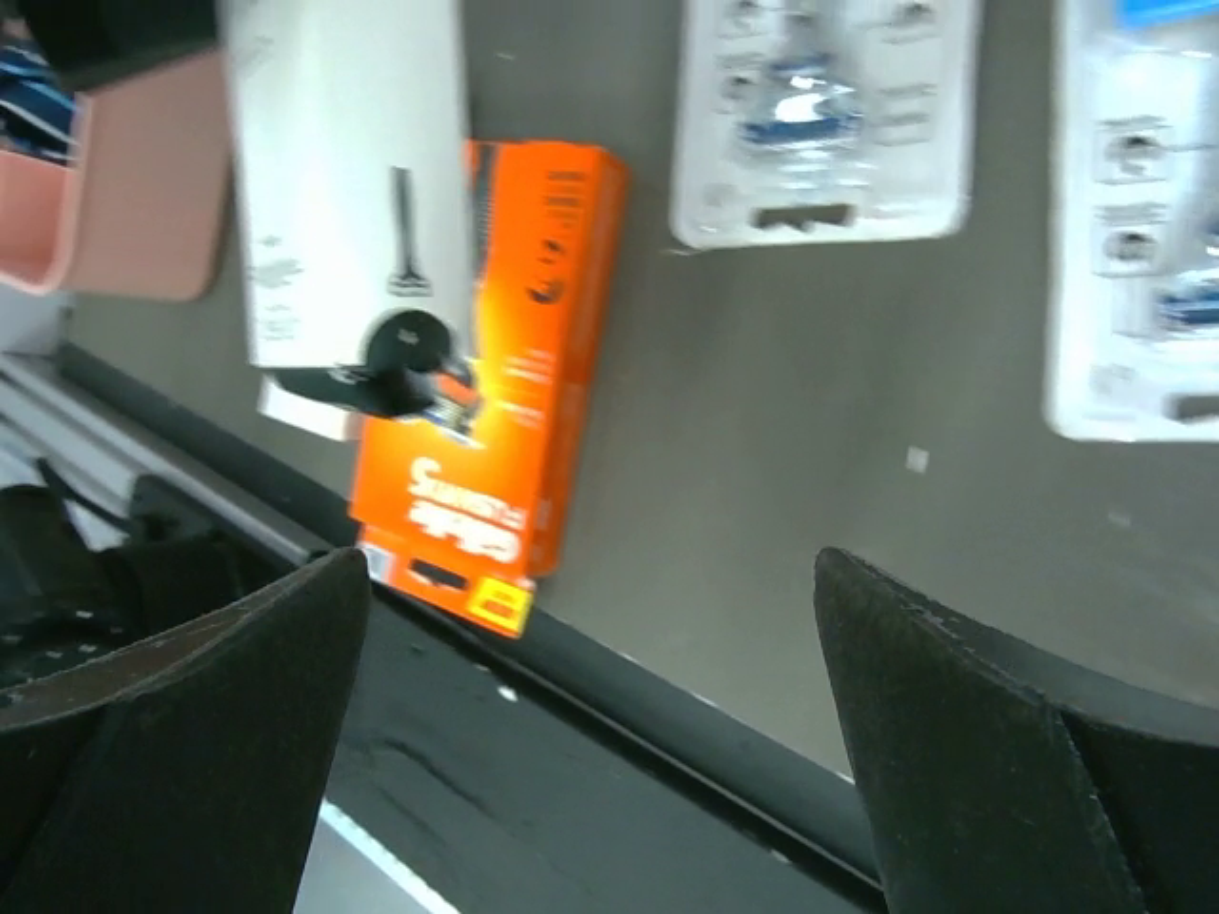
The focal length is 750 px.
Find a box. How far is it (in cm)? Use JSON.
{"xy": [459, 503], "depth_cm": 32.5}
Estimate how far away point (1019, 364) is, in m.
0.24
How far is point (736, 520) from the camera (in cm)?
29.0
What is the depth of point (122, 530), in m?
0.47
